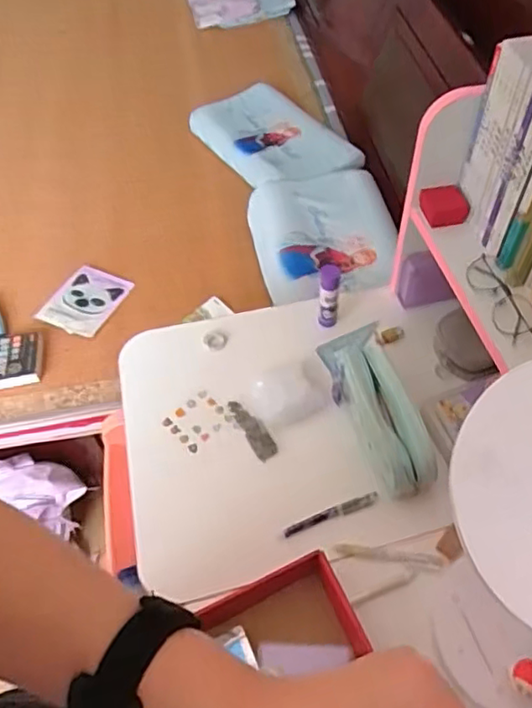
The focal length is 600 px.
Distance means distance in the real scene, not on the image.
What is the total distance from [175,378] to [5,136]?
3.361 feet

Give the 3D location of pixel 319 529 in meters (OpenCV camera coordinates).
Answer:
(0.067, 0.214, 0.740)

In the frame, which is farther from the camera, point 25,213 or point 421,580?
point 25,213

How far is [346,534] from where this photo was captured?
737 millimetres

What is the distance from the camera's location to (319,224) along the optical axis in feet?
3.969

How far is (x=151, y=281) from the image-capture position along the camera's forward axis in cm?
153.9

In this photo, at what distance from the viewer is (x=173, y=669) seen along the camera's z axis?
266 mm

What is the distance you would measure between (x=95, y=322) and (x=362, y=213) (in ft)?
1.930

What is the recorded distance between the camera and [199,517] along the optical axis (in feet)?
2.511

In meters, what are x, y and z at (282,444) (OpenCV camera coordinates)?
(0.024, 0.120, 0.809)

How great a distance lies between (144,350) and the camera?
0.906 m

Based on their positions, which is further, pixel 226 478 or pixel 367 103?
pixel 367 103

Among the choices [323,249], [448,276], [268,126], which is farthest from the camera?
[268,126]

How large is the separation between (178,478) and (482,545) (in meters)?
0.537

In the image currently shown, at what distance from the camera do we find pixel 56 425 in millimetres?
1076

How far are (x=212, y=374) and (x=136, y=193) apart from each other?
84.9 centimetres

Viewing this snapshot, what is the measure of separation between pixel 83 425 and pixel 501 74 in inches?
33.64

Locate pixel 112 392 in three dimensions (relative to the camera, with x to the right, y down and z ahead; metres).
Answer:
(-0.263, 0.064, 1.072)

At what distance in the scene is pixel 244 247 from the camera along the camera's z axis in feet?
5.064

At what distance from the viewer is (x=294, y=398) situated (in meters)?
0.828

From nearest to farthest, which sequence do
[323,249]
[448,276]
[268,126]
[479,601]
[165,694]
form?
[165,694] → [479,601] → [448,276] → [323,249] → [268,126]

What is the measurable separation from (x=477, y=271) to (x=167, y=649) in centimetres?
60.6
